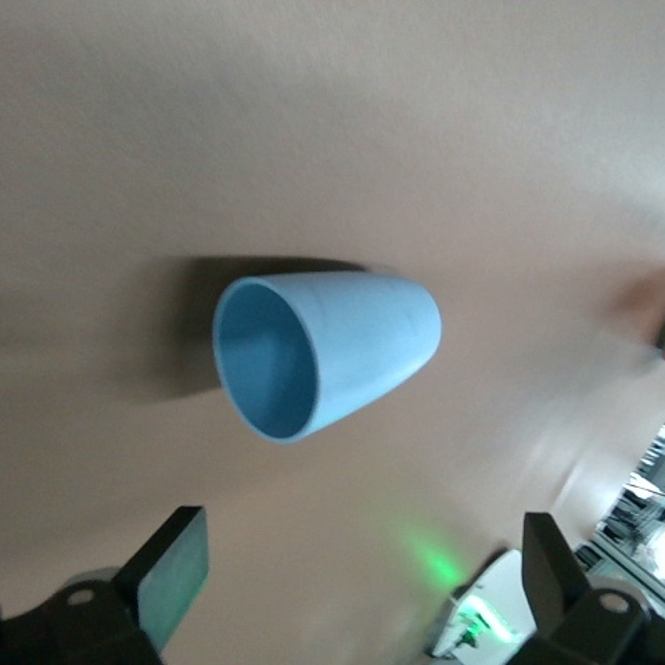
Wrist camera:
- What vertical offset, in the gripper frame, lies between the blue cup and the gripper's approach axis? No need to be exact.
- up: 5 centimeters
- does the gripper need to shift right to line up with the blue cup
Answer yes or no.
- no
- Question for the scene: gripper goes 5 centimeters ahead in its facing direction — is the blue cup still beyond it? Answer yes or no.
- yes
